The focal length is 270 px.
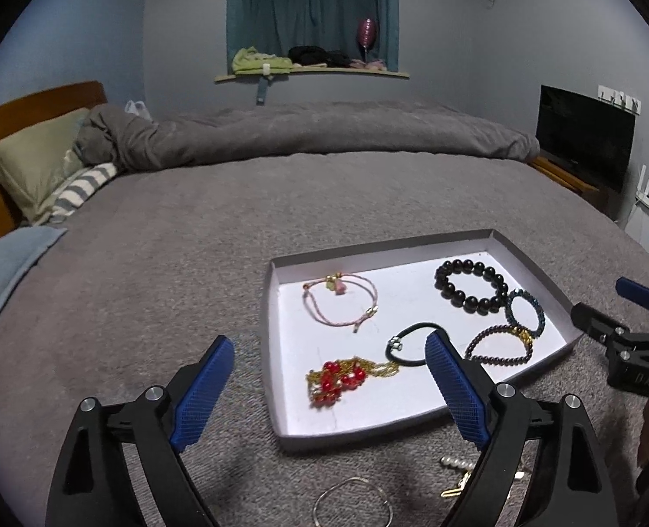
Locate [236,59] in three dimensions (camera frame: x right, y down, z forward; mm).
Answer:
(-711, -1627, 1592)

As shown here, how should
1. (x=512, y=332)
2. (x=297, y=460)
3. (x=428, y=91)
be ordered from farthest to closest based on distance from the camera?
1. (x=428, y=91)
2. (x=512, y=332)
3. (x=297, y=460)

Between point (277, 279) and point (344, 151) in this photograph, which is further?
point (344, 151)

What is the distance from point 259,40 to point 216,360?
9.117ft

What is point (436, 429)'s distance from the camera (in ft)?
0.494

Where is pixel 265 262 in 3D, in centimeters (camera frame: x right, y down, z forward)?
(-7.3, -0.1, 32.4)

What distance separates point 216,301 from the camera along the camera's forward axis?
0.886ft

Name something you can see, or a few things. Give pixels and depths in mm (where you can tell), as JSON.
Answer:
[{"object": "black bead bracelet", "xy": [472, 300]}, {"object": "thin bangle", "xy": [353, 512]}, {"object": "TV", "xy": [587, 135]}, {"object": "blue bead bracelet", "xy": [539, 315]}, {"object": "wooden headboard", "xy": [49, 98]}, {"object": "rolled grey duvet", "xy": [331, 131], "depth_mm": 704}]

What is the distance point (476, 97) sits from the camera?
1.836 m

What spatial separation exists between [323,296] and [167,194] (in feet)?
1.640

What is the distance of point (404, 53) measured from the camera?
66.71 inches

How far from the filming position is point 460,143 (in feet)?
2.405

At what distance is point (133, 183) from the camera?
2.142ft

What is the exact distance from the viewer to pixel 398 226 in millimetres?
386

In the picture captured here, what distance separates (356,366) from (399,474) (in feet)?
0.299

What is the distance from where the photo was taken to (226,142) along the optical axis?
0.679 meters

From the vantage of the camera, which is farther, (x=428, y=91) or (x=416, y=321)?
(x=428, y=91)

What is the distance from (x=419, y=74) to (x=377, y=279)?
2.400 metres
